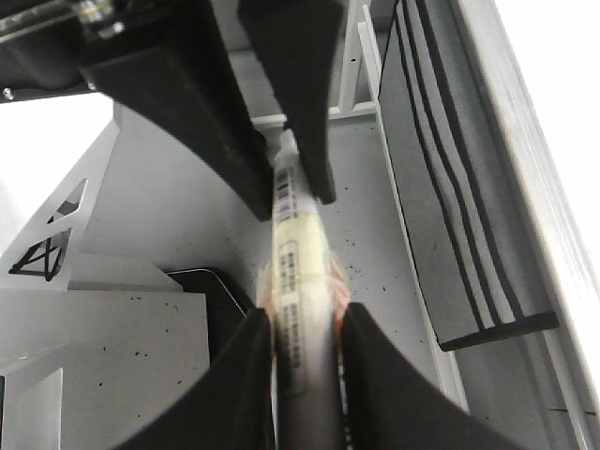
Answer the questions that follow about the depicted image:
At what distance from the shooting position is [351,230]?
1109 millimetres

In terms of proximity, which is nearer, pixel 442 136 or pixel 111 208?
pixel 442 136

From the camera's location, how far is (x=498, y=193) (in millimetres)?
371

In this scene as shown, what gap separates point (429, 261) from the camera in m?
0.562

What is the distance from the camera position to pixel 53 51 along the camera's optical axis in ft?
0.519

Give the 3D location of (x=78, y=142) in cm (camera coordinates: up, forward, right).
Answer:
(6.4, 40.3, -19.6)

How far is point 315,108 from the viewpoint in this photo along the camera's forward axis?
0.113 metres

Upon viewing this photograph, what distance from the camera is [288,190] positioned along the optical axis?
141 mm

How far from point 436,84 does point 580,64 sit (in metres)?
0.208

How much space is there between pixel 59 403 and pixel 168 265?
0.623 metres

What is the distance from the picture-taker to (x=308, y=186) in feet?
0.469

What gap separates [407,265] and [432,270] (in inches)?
20.54

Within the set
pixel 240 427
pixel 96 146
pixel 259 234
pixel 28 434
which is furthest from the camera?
pixel 259 234

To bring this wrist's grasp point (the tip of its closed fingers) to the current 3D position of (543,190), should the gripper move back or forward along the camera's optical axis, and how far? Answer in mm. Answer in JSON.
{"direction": "forward", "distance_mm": 132}

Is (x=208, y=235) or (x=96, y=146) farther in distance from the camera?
(x=208, y=235)

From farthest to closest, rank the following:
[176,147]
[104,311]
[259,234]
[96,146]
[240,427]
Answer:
[176,147]
[259,234]
[104,311]
[96,146]
[240,427]

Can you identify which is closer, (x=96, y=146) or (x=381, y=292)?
(x=96, y=146)

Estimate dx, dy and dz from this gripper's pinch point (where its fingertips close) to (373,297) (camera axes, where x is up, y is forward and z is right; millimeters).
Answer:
(-157, 934, 159)

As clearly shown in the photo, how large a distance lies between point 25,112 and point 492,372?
38.36 inches

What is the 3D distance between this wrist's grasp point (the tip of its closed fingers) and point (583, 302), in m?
0.178

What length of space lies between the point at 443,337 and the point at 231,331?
0.484m

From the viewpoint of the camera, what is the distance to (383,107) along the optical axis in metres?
0.679

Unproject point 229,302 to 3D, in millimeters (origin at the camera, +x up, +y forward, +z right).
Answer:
(-179, 941, -153)

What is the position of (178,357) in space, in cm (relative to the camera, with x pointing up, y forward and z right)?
(-22.6, 73.1, -19.8)

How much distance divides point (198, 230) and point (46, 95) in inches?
28.46

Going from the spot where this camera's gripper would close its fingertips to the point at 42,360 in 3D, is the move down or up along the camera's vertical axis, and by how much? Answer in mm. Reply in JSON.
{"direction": "down", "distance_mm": 106}

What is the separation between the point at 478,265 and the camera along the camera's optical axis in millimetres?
419
